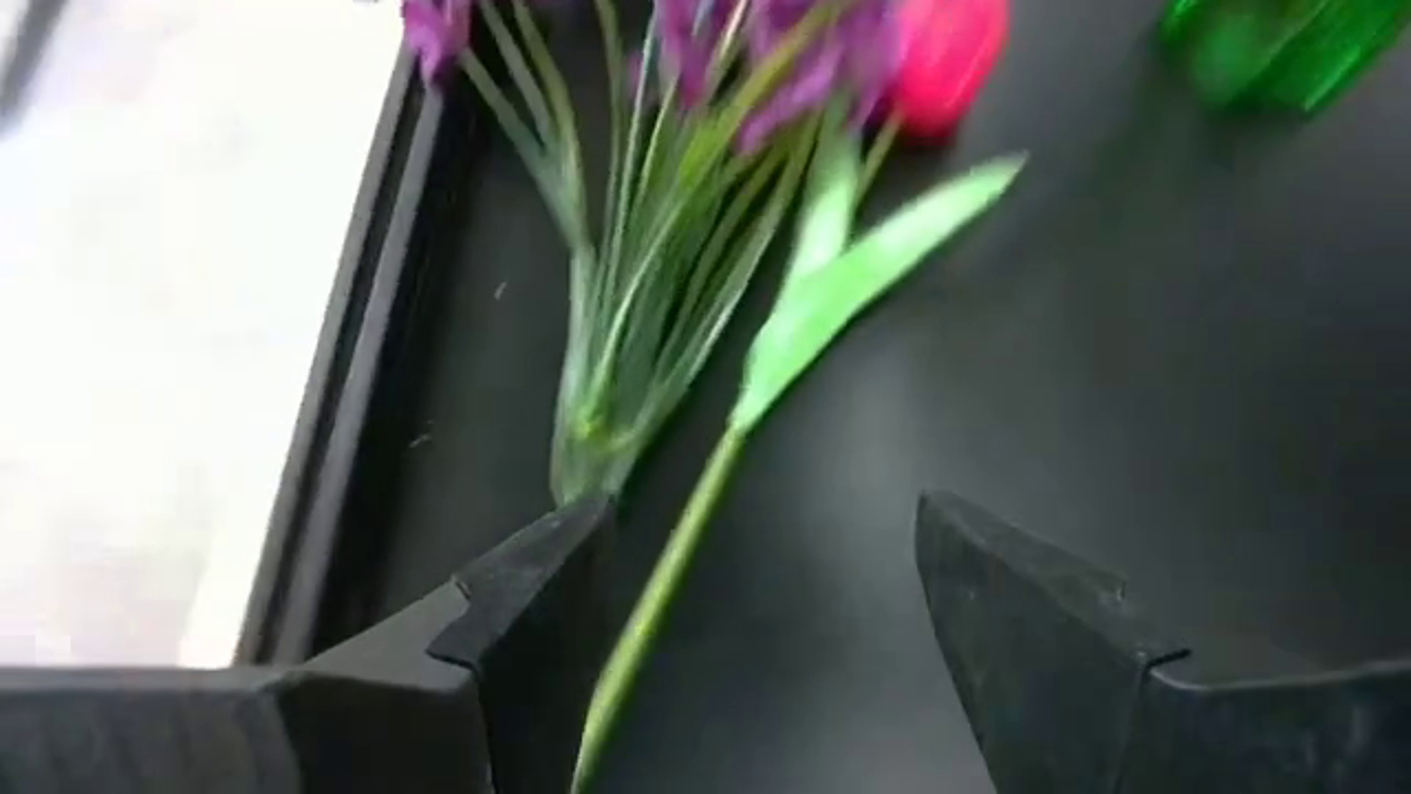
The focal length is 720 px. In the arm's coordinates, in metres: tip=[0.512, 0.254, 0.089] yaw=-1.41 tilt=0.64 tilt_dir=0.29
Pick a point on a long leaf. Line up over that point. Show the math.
Long leaf: at (825, 296)
Spot straight below the gripper: (780, 563)
Offset right in the picture ≈ 0.015 m
Offset up in the picture ≈ 0.074 m
Picture right, in the arm's axes = (cos(yaw), sin(yaw)) = (cos(-1.41), sin(-1.41)) = (0.160, -0.987)
Picture up, in the arm's axes = (-sin(yaw), cos(yaw)) = (0.987, 0.160)
Move = offset right · picture right + offset up · picture up = 0.015 · (0.160, -0.987) + 0.074 · (0.987, 0.160) = (0.075, -0.003) m
Goal = tip + move = (0.512, 0.254) + (0.075, -0.003) = (0.587, 0.251) m
Length of the move = √(0.075² + (-0.003)²) = 0.075 m
Already lined up (within 0.02 m)? 0.075 ≥ 0.02, so no
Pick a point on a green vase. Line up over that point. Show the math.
Green vase: at (1275, 54)
Spot straight below the gripper: (780, 563)
Offset right in the picture ≈ 0.148 m
Offset up in the picture ≈ 0.141 m
Picture right, in the arm's axes = (cos(yaw), sin(yaw)) = (cos(-1.41), sin(-1.41)) = (0.160, -0.987)
Picture up, in the arm's axes = (-sin(yaw), cos(yaw)) = (0.987, 0.160)
Move = offset right · picture right + offset up · picture up = 0.148 · (0.160, -0.987) + 0.141 · (0.987, 0.160) = (0.163, -0.124) m
Goal = tip + move = (0.512, 0.254) + (0.163, -0.124) = (0.675, 0.130) m
Length of the move = √(0.163² + (-0.124)²) = 0.205 m
Already lined up (within 0.02 m)? 0.205 ≥ 0.02, so no
